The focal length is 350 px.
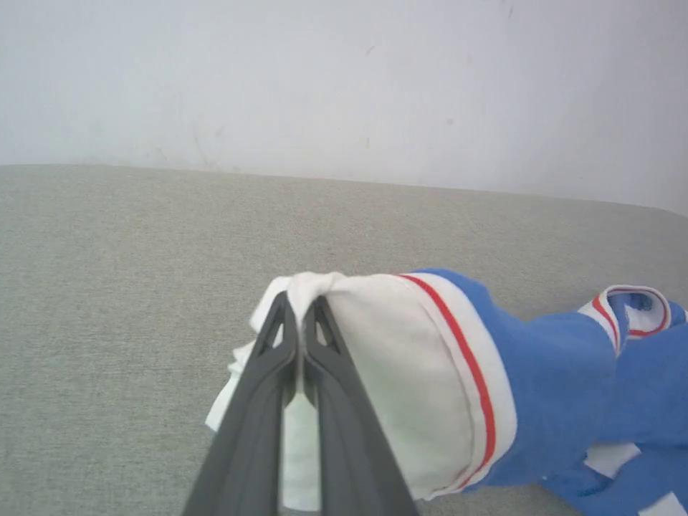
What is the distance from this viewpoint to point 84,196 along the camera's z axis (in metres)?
0.32

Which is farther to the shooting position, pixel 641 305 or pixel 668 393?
pixel 641 305

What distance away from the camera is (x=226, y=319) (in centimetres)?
23.7

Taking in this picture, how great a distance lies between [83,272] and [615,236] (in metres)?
0.57

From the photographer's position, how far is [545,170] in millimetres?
673

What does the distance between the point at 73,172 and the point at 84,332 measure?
0.24m

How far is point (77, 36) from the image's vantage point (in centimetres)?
40.2

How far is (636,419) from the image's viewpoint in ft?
0.66

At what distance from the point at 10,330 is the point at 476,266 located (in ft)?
1.19

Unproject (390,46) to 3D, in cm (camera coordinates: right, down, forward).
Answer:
(6.4, -29.1, 48.3)

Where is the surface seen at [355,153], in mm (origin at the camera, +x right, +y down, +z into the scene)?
(18, -172, 586)

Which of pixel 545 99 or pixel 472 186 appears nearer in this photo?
pixel 545 99

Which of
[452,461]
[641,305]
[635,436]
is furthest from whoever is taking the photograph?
[641,305]

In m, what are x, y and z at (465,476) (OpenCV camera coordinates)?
(0.041, 0.075, 0.125)

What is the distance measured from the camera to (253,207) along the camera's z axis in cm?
35.6

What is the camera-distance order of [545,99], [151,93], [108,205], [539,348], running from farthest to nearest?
[545,99] > [151,93] > [108,205] > [539,348]

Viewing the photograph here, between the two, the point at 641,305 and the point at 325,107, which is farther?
the point at 325,107

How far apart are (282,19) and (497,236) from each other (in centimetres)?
37.5

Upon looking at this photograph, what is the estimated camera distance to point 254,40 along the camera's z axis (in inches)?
17.60

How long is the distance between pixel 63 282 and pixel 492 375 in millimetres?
280

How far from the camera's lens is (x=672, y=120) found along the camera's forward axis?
64.1 cm

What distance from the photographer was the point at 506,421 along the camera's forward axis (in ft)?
0.40

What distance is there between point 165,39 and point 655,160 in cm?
87.0
